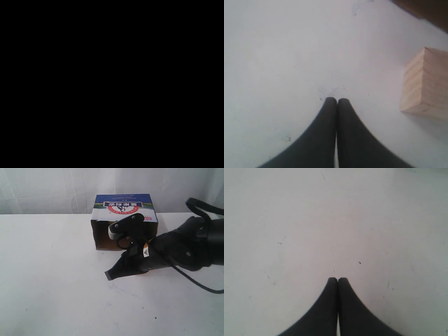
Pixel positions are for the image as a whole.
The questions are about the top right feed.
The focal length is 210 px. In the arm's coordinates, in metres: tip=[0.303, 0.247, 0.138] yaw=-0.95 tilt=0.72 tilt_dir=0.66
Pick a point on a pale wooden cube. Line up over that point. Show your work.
Pale wooden cube: pixel (438, 85)
Going straight down, the gripper lands at: (337, 126)
Offset right in the image ≈ 0.098 m
Offset up in the image ≈ 0.037 m
Image right, in the arm's axes = (cos(yaw), sin(yaw)) = (cos(-0.95), sin(-0.95)) = (0.582, -0.813)
Image up, in the arm's axes = (-sin(yaw), cos(yaw)) = (0.813, 0.582)
Move = offset right * image right + offset up * image up = 0.098 * (0.582, -0.813) + 0.037 * (0.813, 0.582) = (0.087, -0.058) m
Target = tip + move = (0.303, 0.247) + (0.087, -0.058) = (0.390, 0.189) m
Length of the move = sqrt(0.087^2 + (-0.058)^2) = 0.105 m
Already lined up (within 0.02 m)? 0.105 >= 0.02, so no
